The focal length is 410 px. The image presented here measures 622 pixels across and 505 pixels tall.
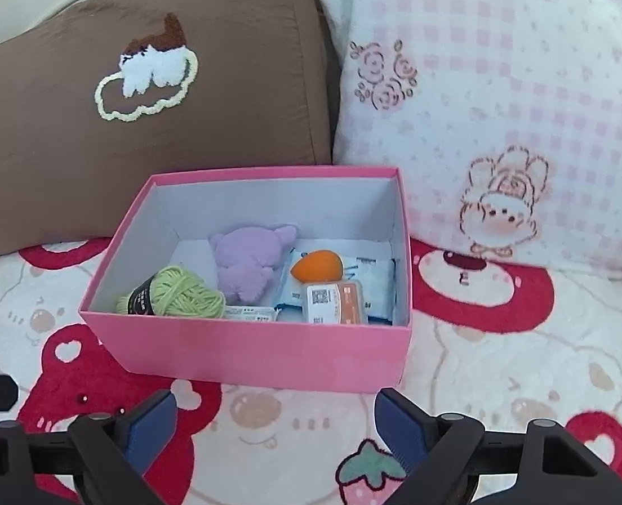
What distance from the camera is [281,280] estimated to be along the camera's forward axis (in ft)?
1.480

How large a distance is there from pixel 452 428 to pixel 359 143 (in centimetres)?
40.0

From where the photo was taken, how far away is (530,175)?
41.1 cm

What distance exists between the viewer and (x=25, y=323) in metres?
0.459

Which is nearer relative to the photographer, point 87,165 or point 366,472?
point 366,472

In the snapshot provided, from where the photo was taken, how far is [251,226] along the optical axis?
1.669ft

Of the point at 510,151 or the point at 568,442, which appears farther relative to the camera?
the point at 510,151

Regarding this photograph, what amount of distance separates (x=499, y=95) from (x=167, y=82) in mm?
354

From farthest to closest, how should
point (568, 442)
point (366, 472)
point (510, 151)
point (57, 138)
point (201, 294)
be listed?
point (57, 138) > point (510, 151) > point (201, 294) > point (366, 472) > point (568, 442)

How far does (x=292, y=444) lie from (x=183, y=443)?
0.335 feet

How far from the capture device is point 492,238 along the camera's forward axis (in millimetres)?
460

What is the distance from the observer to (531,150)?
397 mm

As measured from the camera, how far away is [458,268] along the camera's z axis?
1.529 feet

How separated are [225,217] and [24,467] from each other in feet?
1.493

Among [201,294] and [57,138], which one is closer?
[201,294]

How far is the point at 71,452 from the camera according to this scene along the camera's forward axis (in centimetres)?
7.3

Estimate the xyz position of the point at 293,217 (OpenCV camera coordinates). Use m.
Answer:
(-0.021, -0.042, 0.494)

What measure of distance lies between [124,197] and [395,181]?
13.23 inches

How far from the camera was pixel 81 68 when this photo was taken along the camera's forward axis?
45.7 cm

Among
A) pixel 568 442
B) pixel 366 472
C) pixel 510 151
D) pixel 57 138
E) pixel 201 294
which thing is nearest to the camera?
pixel 568 442

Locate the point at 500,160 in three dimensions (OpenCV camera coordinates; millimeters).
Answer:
(203, -103, 411)

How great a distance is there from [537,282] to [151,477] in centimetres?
46.2

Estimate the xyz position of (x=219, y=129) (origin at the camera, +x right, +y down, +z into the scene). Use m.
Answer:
(-0.099, -0.138, 0.444)
